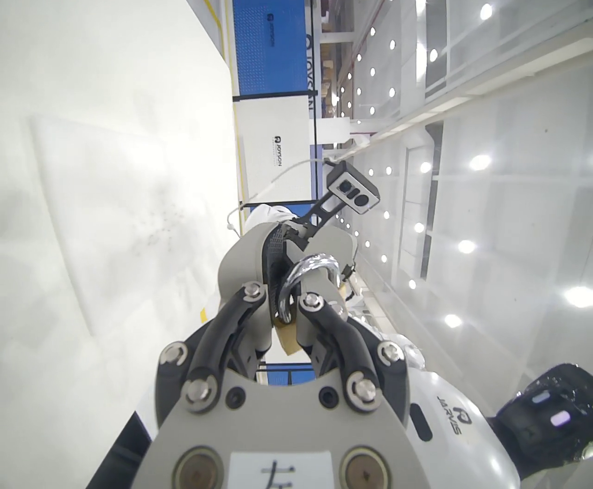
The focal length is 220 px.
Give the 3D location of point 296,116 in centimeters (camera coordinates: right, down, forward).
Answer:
(11.5, -175.3, 299.5)

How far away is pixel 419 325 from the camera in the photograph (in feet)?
26.76

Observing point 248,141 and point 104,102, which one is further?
point 248,141

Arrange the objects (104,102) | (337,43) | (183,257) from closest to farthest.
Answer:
(104,102)
(183,257)
(337,43)

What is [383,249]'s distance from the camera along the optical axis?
949.1 centimetres

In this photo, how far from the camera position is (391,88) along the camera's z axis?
7.27 m

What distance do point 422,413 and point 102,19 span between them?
73.5 cm

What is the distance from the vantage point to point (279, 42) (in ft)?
8.81

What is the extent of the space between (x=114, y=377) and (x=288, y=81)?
349.2cm

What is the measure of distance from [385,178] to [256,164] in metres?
7.35

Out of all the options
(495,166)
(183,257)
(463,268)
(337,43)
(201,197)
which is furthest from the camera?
(337,43)

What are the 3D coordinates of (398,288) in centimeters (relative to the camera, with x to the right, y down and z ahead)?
(450.3, 178.6, 895.5)

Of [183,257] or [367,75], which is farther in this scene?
[367,75]

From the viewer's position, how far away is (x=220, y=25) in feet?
8.20

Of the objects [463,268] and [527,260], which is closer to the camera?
[527,260]

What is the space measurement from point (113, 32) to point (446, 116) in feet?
28.32

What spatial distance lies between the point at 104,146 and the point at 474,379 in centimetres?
951.4

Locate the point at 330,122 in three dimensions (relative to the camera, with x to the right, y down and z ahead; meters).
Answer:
(1.512, -4.388, 7.837)

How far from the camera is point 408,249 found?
8384mm

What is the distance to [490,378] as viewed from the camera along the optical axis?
5.85 meters

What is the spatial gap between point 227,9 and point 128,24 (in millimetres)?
3611

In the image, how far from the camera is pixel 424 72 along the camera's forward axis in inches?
241.53

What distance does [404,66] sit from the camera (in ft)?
21.26
